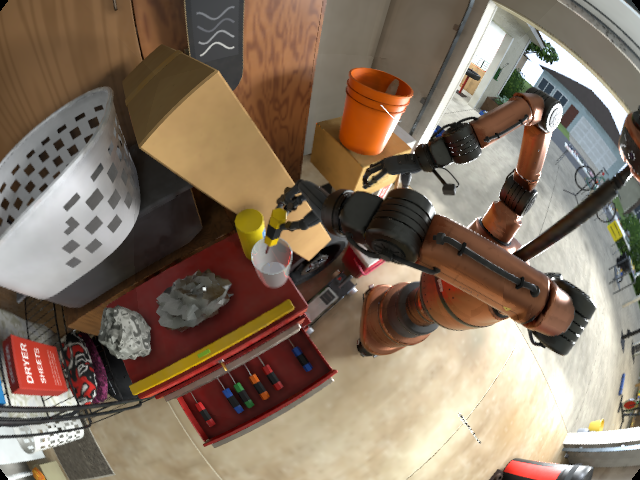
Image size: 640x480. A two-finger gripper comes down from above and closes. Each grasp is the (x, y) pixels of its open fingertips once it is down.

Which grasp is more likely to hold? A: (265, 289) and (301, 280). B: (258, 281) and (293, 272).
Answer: B

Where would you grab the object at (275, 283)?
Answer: [[255, 278], [292, 273]]

